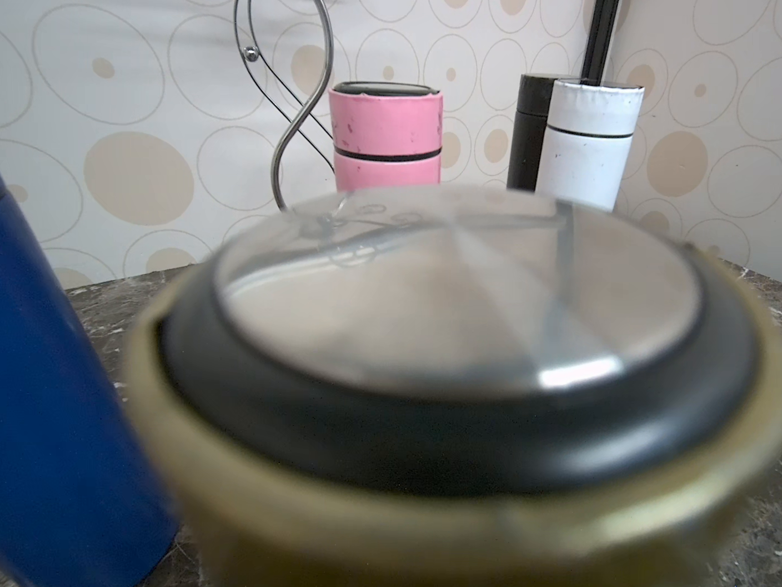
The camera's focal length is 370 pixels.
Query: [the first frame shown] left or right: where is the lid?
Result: Right.
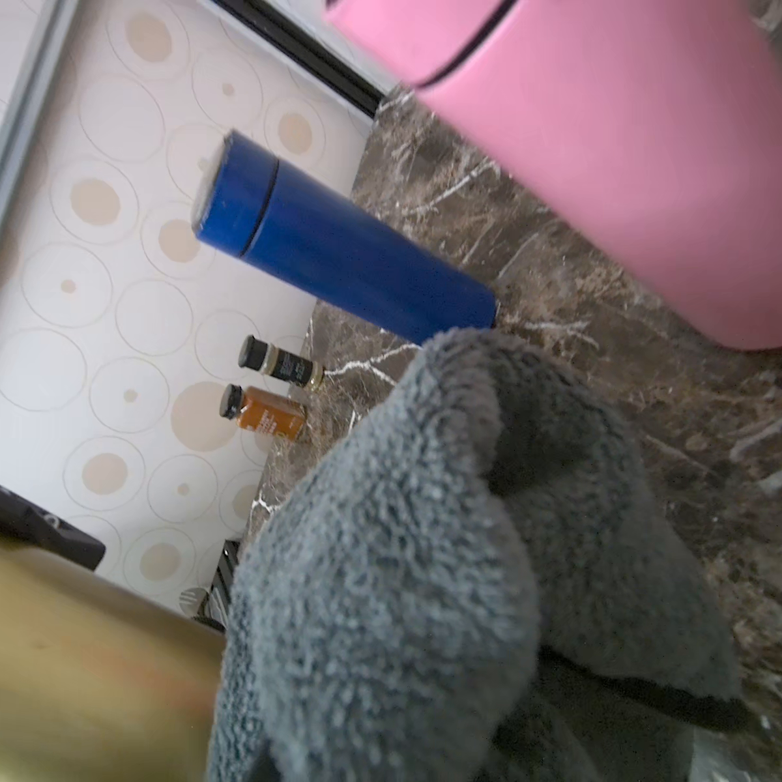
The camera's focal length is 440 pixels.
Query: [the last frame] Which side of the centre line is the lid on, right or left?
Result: Left.
